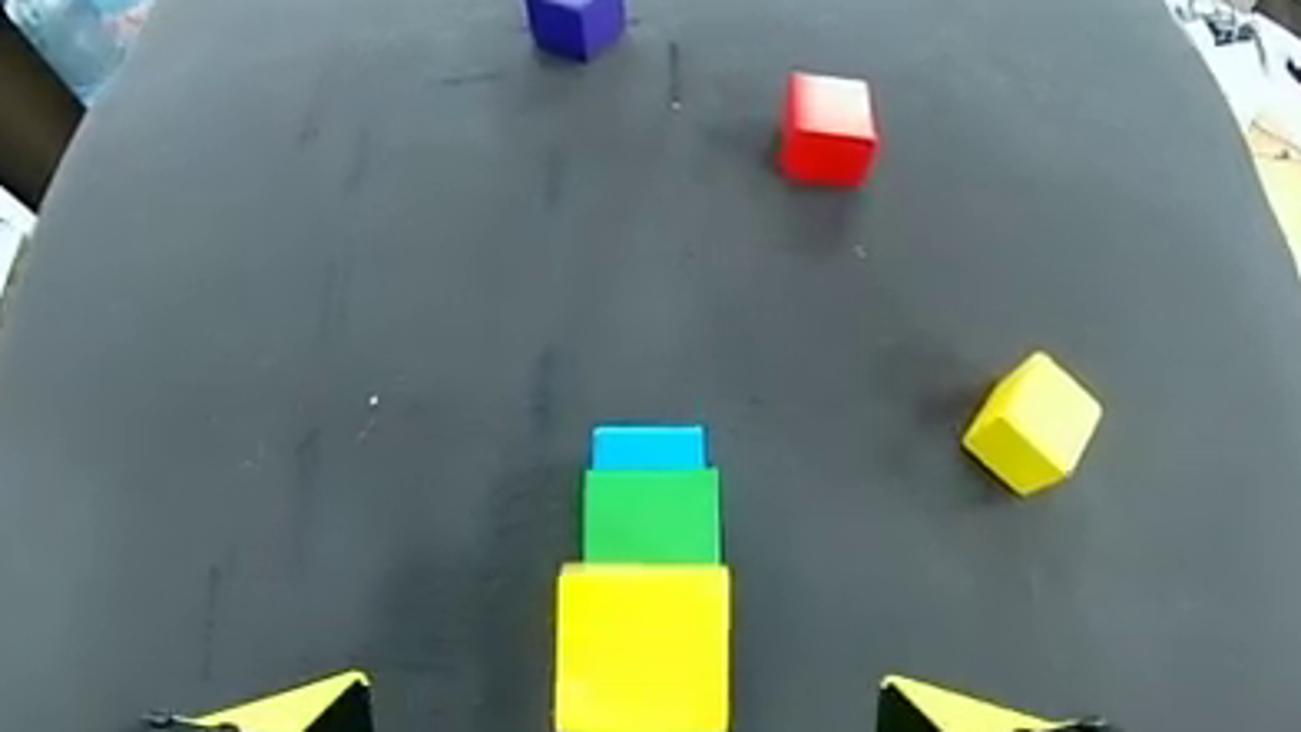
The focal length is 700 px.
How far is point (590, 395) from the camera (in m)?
0.227
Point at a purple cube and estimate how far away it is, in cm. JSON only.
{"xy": [577, 1], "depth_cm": 24.4}
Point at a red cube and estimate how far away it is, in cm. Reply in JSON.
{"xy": [829, 134], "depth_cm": 22.1}
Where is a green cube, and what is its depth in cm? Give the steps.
Location: (643, 518)
Opposite edges: (584, 518), (720, 518)
Size in pixels = 720 − 584 = 136 px
Actual size ≈ 3.0 cm
Distance from the camera = focal length × actual size ÷ size in pixels = 700 × 3.0 ÷ 136 = 15.4 cm
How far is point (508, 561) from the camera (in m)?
0.213
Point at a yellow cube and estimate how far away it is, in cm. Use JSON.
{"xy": [1034, 425], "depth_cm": 18.6}
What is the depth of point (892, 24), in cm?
27.7
